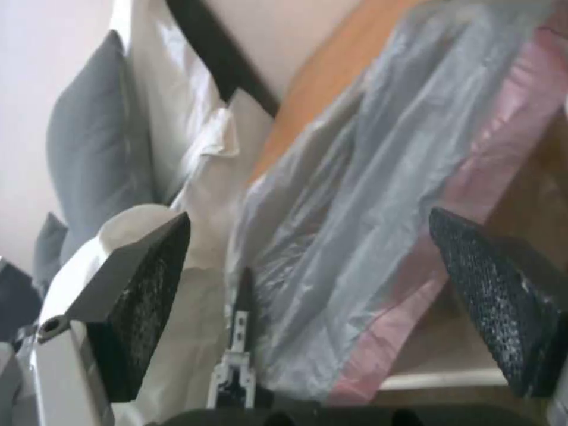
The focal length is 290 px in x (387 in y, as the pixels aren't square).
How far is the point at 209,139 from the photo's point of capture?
65.0cm

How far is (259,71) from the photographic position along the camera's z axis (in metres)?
0.80

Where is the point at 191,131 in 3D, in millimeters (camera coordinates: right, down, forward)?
(-222, -147, 693)

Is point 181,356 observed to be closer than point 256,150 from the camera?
Yes

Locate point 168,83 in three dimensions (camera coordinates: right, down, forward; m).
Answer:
(-0.277, -0.233, 0.691)

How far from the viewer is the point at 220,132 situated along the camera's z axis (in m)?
0.65

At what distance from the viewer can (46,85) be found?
3.062 ft

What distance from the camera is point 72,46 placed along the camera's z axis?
82.5cm

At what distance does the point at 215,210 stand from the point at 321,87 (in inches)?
11.21

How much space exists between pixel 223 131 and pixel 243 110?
0.340 feet

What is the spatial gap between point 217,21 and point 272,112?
0.23 meters

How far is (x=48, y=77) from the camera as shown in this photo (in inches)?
35.83

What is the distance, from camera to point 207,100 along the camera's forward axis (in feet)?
2.28

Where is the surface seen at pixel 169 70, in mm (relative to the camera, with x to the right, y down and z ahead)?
(-275, -256, 689)

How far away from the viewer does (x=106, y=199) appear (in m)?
0.60

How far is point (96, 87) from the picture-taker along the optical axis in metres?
0.64

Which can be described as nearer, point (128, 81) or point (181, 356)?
point (181, 356)

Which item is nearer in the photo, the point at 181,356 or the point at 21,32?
the point at 181,356

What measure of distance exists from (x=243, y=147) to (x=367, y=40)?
0.34 metres

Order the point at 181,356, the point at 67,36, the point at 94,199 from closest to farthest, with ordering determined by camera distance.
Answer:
1. the point at 181,356
2. the point at 94,199
3. the point at 67,36

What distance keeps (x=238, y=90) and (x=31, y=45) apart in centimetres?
64.7

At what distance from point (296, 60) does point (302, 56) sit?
2.0 cm

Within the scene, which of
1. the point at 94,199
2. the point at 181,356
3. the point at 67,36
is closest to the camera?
the point at 181,356
